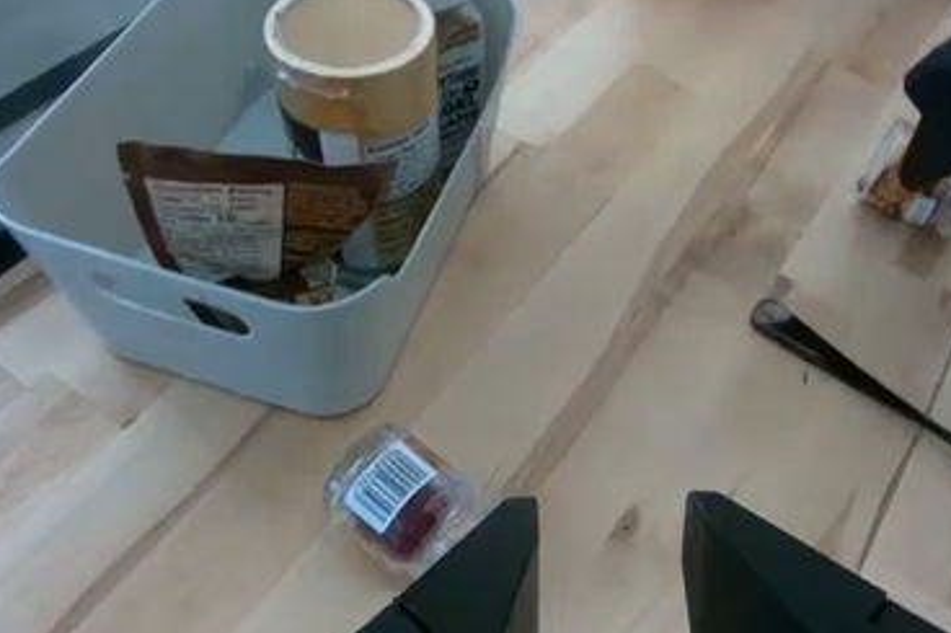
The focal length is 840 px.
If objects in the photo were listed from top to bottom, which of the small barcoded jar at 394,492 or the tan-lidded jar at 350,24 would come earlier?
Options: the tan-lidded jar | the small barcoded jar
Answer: the tan-lidded jar
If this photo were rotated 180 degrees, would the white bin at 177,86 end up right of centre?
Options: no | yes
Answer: yes
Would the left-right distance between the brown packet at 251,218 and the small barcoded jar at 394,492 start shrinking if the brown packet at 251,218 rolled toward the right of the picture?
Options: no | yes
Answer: yes
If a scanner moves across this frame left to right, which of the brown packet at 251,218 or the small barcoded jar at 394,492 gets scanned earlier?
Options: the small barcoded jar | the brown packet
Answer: the brown packet
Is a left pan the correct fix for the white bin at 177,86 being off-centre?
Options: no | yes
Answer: yes
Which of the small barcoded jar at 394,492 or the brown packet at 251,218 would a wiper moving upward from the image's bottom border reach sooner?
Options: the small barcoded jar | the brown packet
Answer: the small barcoded jar
